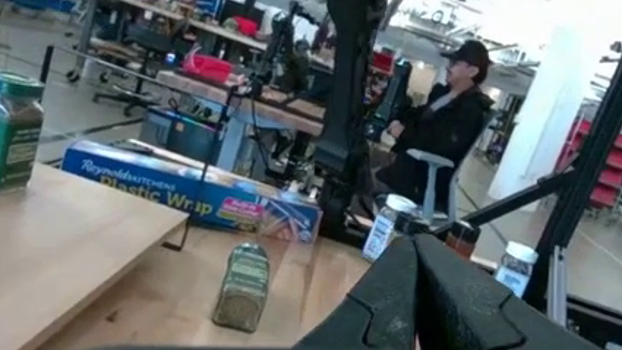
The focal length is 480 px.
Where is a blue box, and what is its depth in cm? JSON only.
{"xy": [236, 204], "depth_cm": 66.5}
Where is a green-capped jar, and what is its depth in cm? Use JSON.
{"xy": [5, 117], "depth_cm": 42.2}
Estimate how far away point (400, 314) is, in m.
0.067
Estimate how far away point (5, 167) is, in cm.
43.5
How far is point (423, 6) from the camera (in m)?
4.480
